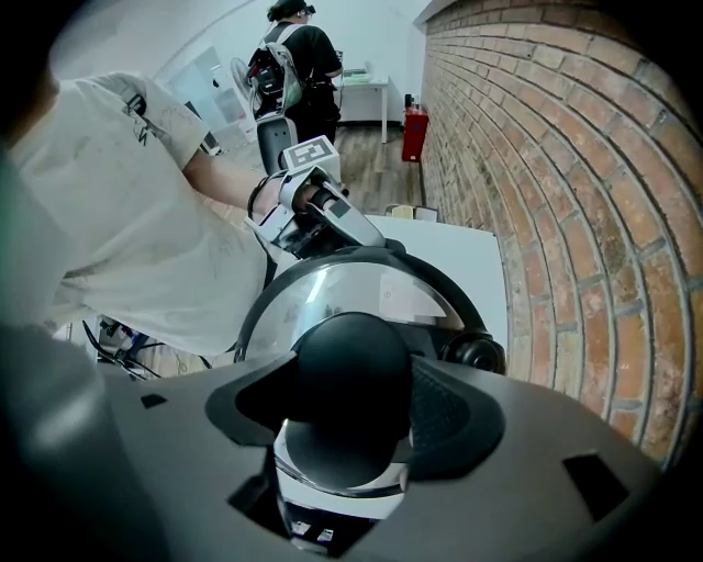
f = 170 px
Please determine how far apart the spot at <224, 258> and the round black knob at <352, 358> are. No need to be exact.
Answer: 387 mm
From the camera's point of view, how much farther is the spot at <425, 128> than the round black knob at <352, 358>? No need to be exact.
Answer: 1098 mm
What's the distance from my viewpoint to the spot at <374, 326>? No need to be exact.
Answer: 98 mm
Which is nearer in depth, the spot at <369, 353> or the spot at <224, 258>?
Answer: the spot at <369, 353>
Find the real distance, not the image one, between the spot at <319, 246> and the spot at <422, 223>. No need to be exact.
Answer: 313 mm
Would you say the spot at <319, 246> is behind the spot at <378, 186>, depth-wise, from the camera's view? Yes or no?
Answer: no
